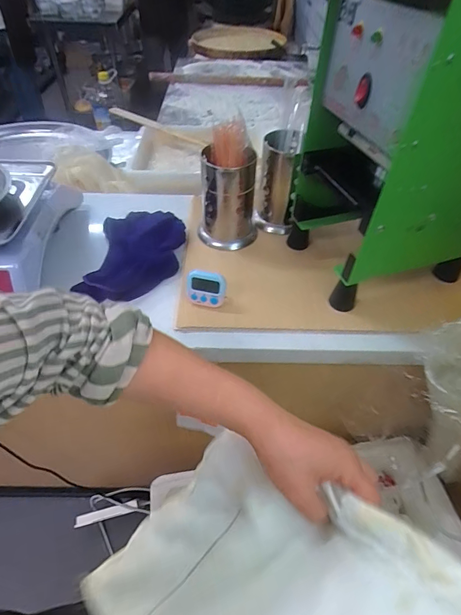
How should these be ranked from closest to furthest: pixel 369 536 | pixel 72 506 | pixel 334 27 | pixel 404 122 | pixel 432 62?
pixel 369 536
pixel 432 62
pixel 404 122
pixel 334 27
pixel 72 506

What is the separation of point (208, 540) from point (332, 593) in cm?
14.9

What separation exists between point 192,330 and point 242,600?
350mm

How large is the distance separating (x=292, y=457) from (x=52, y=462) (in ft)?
2.894

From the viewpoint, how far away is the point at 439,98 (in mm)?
387

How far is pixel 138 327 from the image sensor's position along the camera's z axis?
326 millimetres

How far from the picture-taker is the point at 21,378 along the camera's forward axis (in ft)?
0.905

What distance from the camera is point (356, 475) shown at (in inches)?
12.41

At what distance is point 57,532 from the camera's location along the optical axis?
3.691 ft

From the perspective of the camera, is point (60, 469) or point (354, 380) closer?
point (354, 380)

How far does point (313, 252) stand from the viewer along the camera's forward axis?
73.6 cm

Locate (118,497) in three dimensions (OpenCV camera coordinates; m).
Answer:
(-0.357, 0.606, 1.162)

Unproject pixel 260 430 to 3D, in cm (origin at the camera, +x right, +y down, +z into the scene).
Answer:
(2.6, 10.6, 31.4)

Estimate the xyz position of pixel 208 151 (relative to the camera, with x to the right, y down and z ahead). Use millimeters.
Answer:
(-39, -279, 651)

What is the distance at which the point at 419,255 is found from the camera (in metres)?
0.584

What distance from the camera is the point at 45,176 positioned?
0.665 meters

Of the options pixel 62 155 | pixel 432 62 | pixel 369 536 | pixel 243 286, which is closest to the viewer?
pixel 369 536

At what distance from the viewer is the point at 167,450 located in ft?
3.358

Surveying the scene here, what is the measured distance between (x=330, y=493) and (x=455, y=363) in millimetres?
314

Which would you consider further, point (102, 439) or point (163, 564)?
point (102, 439)

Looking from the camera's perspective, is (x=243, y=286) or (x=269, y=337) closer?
(x=269, y=337)

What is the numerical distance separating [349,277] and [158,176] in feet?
2.031

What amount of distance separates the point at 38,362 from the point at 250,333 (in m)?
0.350
